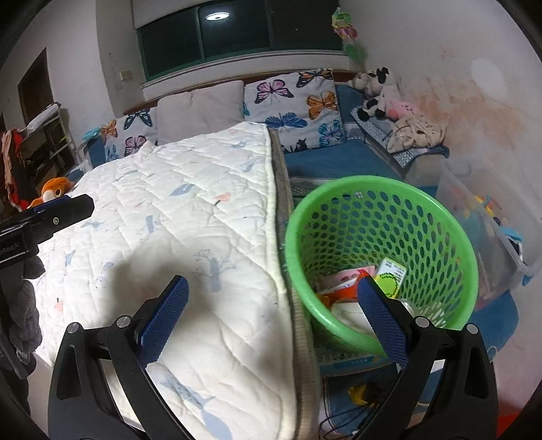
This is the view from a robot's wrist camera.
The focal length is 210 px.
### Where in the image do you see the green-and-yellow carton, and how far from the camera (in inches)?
(391,274), 12.3 in

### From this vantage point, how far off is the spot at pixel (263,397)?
4.7 in

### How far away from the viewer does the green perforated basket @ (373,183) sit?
12.0 in

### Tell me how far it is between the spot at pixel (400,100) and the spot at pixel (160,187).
47.8 in

